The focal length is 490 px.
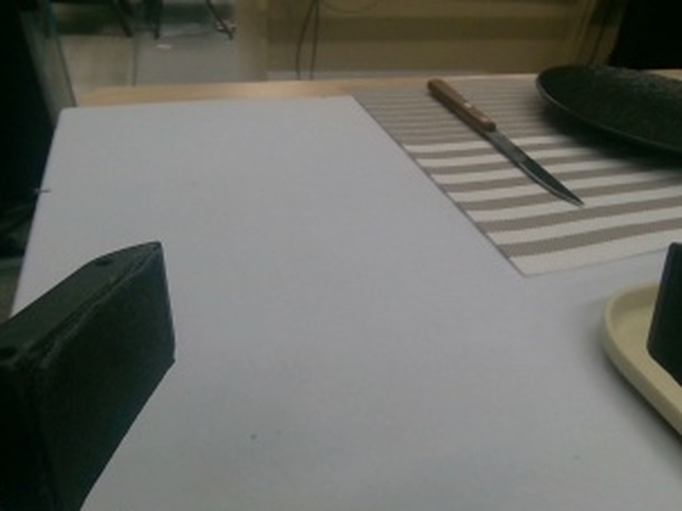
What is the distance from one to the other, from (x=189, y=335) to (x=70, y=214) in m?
0.115

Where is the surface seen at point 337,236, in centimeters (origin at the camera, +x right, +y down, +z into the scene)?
(-0.2, -1.0, 26.0)

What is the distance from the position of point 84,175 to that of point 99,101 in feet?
0.545

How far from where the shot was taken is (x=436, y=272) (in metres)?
0.241

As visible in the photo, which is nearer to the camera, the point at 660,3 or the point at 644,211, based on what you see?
the point at 644,211

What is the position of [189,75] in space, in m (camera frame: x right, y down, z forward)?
(-0.736, -0.880, 2.387)

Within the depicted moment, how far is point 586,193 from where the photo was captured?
0.317 meters

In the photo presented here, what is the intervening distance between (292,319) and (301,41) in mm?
1467

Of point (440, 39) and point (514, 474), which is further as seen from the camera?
point (440, 39)

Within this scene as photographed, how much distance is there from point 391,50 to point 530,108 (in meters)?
1.311

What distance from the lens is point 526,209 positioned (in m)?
0.295

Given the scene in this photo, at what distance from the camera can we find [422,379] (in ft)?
0.621

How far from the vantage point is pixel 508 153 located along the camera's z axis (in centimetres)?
35.1

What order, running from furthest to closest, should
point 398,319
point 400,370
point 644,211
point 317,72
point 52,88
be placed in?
point 317,72, point 52,88, point 644,211, point 398,319, point 400,370

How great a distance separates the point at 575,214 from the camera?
0.297m

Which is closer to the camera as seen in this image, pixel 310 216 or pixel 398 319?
pixel 398 319

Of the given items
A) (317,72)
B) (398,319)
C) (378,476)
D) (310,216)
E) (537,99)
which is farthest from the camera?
(317,72)

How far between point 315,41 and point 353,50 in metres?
0.135

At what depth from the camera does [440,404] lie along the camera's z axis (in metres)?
0.181

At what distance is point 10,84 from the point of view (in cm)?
114.9

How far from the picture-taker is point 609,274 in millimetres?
249

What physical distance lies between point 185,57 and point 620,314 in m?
2.795

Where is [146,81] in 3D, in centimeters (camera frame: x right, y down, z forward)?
(-90.5, -81.3, 229.5)
